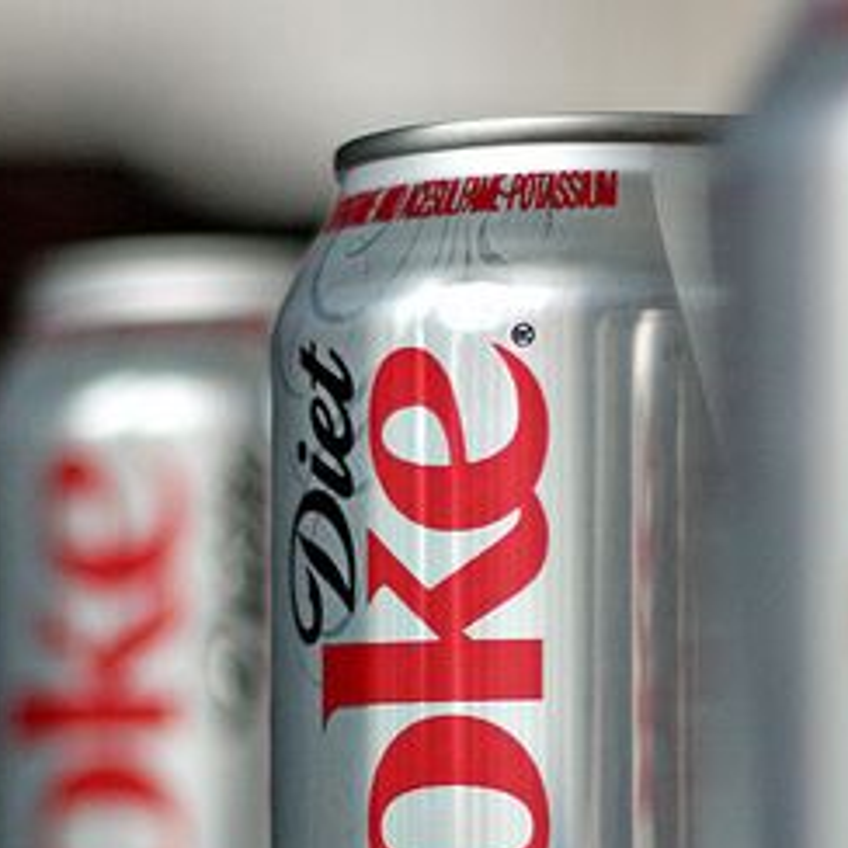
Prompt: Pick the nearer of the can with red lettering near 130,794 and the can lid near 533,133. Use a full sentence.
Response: Of the can with red lettering near 130,794 and the can lid near 533,133, the shallower in depth is the can lid.

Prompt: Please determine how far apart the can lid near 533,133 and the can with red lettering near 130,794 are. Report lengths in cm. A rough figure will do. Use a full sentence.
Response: As the crow flies, the can lid near 533,133 to the can with red lettering near 130,794 is 14 cm.

